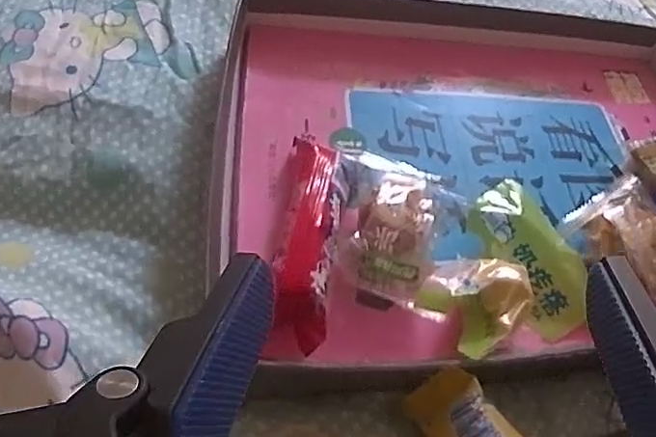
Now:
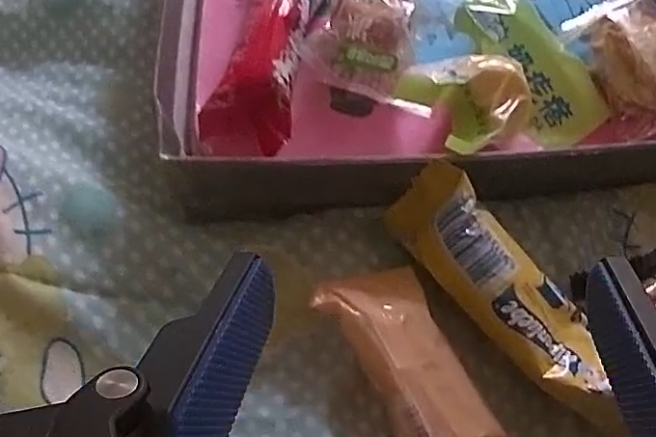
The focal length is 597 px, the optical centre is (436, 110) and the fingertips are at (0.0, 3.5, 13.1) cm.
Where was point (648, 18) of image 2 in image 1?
[641, 213]
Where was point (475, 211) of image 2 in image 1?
[482, 407]
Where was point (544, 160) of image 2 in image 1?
[542, 360]
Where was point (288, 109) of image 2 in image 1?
[324, 315]
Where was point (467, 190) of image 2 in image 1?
[476, 390]
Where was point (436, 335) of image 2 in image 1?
out of view
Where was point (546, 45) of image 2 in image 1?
[548, 243]
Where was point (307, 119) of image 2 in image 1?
[339, 321]
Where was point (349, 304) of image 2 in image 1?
out of view
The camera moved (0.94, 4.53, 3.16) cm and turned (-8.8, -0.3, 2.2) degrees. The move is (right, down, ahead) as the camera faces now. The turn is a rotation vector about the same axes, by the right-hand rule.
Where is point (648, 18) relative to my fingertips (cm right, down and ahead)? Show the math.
Same point in image 1: (641, 213)
Lens distortion: too large to triangulate
Depth by eye ≈ 26.0 cm
Right of the camera ≈ 9.8 cm
Down from the camera ≈ -4.2 cm
From the fingertips = (right, down, depth) − fingertips = (9.8, -4.2, 26.0) − (0.0, 3.5, 13.1) = (9.8, -7.7, 12.9) cm
Is that point where the fingertips would close? no
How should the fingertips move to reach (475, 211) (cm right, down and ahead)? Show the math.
Same point in image 1: (482, 407)
Lens distortion: too large to triangulate
Depth by eye ≈ 18.2 cm
Right of the camera = (x − centre x) × depth / focal length = (475 − 436) × 18.2 / 597 = 1.2 cm
Down from the camera = (y − centre y) × depth / focal length = (211 − 110) × 18.2 / 597 = 3.1 cm
From the fingertips = (right, down, depth) − fingertips = (1.2, 3.1, 18.2) − (0.0, 3.5, 13.1) = (1.2, -0.4, 5.1) cm
Is that point where the fingertips would close? no
